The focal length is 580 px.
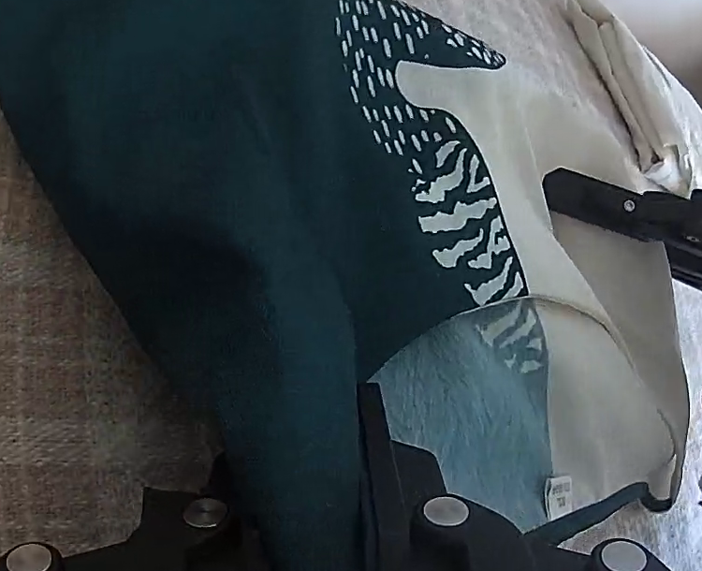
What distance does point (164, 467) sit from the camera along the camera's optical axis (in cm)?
11.5

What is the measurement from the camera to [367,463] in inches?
3.78

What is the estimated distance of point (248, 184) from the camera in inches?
4.72

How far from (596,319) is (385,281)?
0.093 m

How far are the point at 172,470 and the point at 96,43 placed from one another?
10.4 centimetres

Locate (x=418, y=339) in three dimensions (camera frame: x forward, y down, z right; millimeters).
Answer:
(140, 13, 17)

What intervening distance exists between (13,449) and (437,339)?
0.100 metres

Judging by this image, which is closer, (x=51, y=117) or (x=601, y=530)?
(x=51, y=117)

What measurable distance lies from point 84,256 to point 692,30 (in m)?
0.975

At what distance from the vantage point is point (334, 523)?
8.6 cm

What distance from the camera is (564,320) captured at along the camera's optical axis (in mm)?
180

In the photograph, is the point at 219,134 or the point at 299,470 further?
the point at 219,134

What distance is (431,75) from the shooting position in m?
0.188

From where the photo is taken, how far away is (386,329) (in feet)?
0.446

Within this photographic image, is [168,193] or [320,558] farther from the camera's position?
[168,193]

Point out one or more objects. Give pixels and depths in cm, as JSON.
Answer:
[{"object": "garment", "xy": [187, 155], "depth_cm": 12.0}]

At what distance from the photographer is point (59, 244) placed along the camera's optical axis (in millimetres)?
118

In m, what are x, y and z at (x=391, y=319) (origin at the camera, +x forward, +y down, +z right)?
(0.138, 0.008, 0.010)
